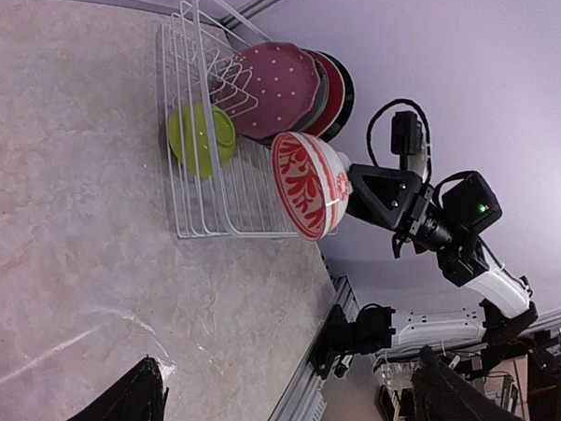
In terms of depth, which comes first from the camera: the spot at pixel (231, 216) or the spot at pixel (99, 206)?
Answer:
The spot at pixel (99, 206).
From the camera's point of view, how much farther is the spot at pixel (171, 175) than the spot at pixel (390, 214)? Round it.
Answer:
Roughly 9 centimeters.
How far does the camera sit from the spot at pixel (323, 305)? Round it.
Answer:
Roughly 72 centimeters.
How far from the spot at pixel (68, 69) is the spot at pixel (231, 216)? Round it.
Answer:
Roughly 34 centimeters.
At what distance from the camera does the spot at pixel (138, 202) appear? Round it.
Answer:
Roughly 38 centimeters.
